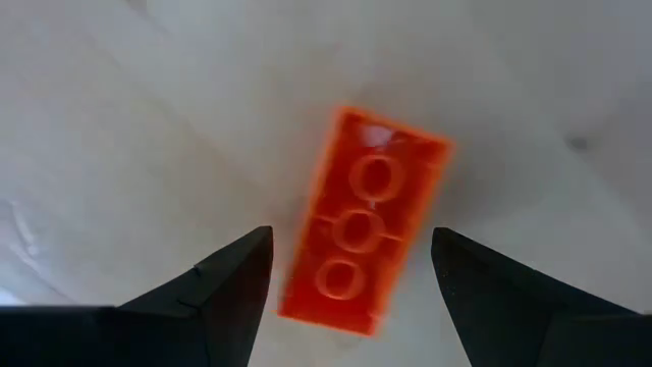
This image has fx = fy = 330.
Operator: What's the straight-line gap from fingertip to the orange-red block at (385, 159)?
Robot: Around 3.1 cm to the orange-red block at (385, 159).
